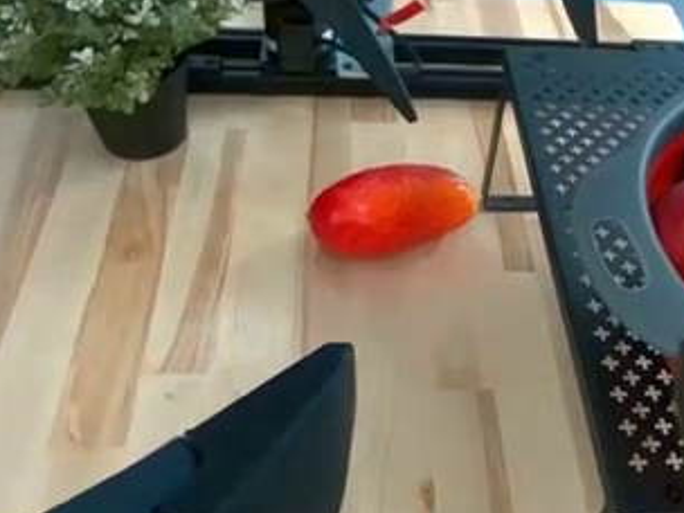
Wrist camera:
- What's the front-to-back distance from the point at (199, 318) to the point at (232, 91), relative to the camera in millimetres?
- 154 mm
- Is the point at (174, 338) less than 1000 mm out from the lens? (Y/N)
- Y
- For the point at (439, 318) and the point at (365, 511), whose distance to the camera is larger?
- The point at (439, 318)
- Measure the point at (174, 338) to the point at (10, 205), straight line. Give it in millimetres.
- 177 mm
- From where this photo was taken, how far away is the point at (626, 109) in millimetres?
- 435 mm
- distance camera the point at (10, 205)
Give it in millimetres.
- 571 mm
